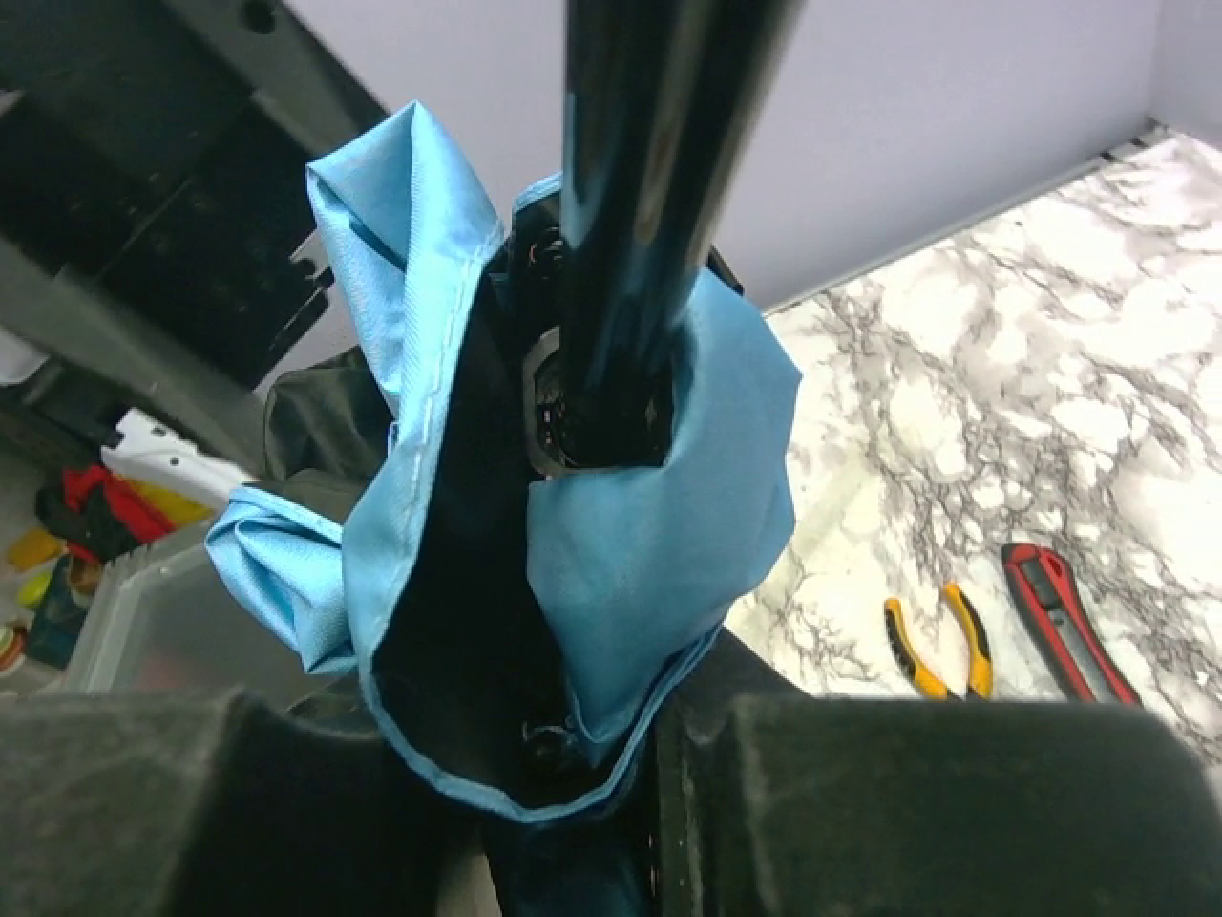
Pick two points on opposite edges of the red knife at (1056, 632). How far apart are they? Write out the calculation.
Physical size ≈ 3.5 cm
Edge pixels: (1036, 643), (1087, 617)
Size in pixels = sqrt((1087 - 1036)^2 + (643 - 617)^2) = 57 px
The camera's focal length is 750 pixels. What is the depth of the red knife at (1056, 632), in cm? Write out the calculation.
Distance = focal length * physical size / size in pixels = 750 * 3.5 / 57 = 46.1 cm
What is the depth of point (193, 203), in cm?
20.1
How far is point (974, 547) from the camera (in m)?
0.54
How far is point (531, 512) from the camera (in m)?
0.08
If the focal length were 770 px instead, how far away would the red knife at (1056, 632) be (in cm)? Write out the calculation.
Distance = focal length * physical size / size in pixels = 770 * 3.5 / 57 = 47.3 cm
